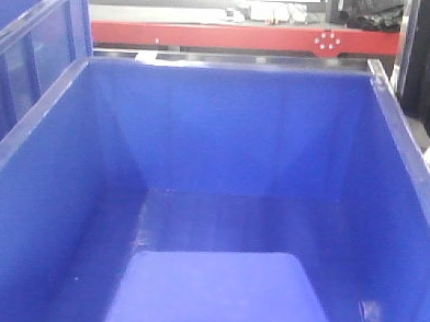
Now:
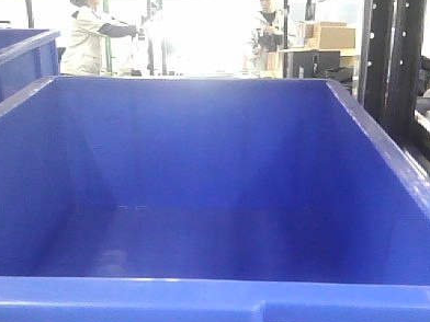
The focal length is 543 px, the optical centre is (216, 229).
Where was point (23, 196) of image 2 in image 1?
[59, 198]
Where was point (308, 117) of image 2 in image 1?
[347, 112]
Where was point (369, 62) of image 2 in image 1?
[416, 29]
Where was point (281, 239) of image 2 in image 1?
[310, 239]
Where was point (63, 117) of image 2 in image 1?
[96, 102]
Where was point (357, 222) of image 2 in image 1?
[389, 253]
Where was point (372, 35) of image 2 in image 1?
[423, 0]
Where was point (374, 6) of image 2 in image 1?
out of view
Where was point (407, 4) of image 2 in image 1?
out of view
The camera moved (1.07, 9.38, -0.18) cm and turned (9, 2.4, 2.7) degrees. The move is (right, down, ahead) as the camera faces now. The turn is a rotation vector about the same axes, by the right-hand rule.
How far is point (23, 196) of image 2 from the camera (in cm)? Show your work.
Match in image 1: (59, 198)
Lens distortion: small
With the camera's turn undone = (59, 198) rotated by (-9, -2.4, -2.7) degrees = (34, 292)
Shift in y = 292 - 196 = 96 px
Pixels from centre = 292 - 229 = 63 px
Depth = (focal length × move down - pixels from centre × move ahead) / shift = (543 × 9.38 - 63 × (-0.18)) / 96 = (5093.34 - (-11.34)) / 96 = 5104.68 / 96 = 53.2 cm
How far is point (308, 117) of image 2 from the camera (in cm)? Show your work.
Match in image 1: (347, 112)
Lens distortion: small
With the camera's turn undone = (347, 112) rotated by (-9, -2.4, -2.7) degrees = (317, 194)
Shift in y = 194 - 117 = 77 px
Pixels from centre = 194 - 229 = -35 px
Depth = (focal length × move down - pixels from centre × move ahead) / shift = (543 × 9.38 - (-35) × (-0.18)) / 77 = (5093.34 - 6.3) / 77 = 5087.04 / 77 = 66.1 cm
